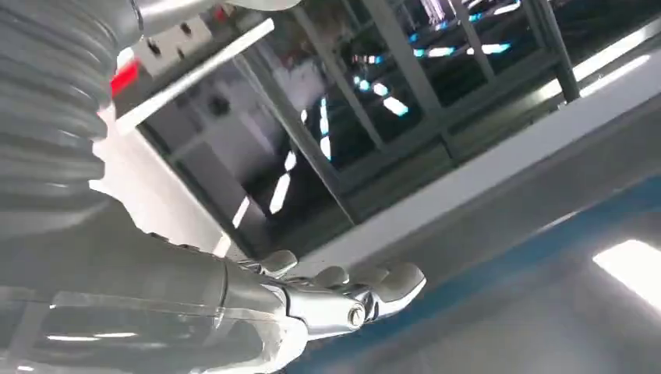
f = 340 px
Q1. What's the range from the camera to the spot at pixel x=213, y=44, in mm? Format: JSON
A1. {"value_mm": 897}

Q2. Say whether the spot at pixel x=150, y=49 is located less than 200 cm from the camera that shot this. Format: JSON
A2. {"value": true}

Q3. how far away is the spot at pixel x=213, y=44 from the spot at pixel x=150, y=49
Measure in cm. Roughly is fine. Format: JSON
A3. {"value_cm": 17}

